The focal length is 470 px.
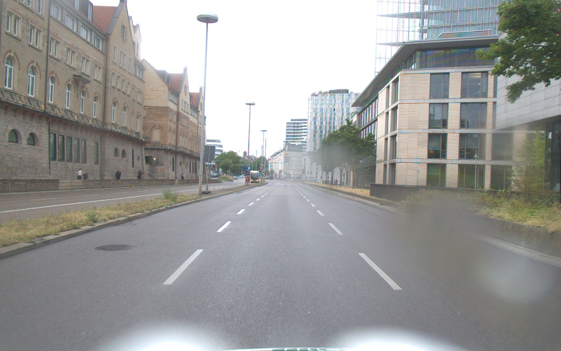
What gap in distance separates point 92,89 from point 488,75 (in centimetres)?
4466

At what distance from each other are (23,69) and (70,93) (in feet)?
28.3

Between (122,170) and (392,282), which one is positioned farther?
(122,170)

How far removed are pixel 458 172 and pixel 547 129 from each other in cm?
3144

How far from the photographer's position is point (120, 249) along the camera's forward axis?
943 cm

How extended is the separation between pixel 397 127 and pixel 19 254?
5727cm

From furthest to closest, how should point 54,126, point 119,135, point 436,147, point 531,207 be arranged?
point 436,147
point 119,135
point 54,126
point 531,207

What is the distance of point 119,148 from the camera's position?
57245mm

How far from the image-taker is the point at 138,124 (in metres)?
67.4

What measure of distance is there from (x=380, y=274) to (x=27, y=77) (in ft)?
128

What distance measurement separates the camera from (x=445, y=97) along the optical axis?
197ft

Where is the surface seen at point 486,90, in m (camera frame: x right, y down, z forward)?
(24.94, -9.75, 58.57)

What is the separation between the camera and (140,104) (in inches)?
2644

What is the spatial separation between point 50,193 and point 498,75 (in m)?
29.8

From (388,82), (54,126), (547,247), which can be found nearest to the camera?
(547,247)

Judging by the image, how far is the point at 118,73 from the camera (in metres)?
56.6

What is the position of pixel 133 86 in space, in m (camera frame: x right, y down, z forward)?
(-20.61, -11.22, 64.33)

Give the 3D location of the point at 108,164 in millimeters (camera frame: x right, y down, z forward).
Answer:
(-20135, -914, 53714)

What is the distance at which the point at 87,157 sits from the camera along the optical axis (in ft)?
163

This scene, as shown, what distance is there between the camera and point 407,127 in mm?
61295

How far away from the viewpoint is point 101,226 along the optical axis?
12636 millimetres

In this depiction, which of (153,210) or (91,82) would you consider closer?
(153,210)

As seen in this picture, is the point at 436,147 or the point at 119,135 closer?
the point at 119,135
